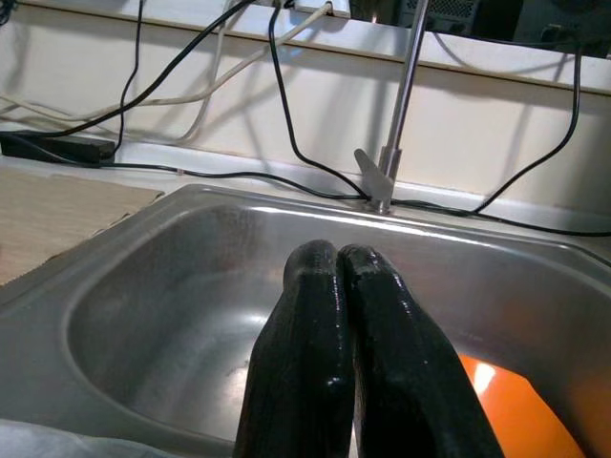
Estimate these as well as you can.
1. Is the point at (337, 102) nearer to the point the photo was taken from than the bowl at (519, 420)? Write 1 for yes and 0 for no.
0
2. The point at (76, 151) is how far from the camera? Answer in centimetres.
Approx. 54.6 cm.
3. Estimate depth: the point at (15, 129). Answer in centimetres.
Approx. 59.3 cm.
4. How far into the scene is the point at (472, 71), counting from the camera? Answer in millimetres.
Approx. 515 mm.
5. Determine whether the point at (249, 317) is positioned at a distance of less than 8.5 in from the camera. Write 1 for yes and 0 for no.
0
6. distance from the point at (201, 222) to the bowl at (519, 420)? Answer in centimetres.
Approx. 42.3 cm.
